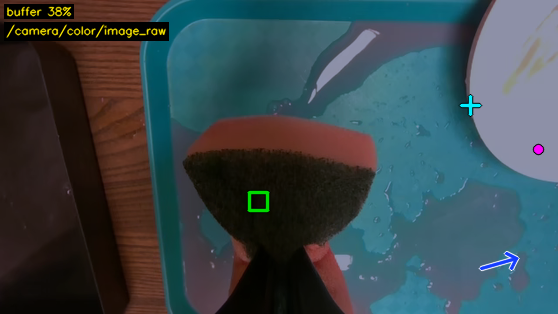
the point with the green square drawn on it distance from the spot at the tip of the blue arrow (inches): 11.5
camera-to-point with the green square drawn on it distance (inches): 3.4
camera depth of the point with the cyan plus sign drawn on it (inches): 8.1
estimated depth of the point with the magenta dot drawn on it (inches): 8.8
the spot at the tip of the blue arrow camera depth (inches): 10.1
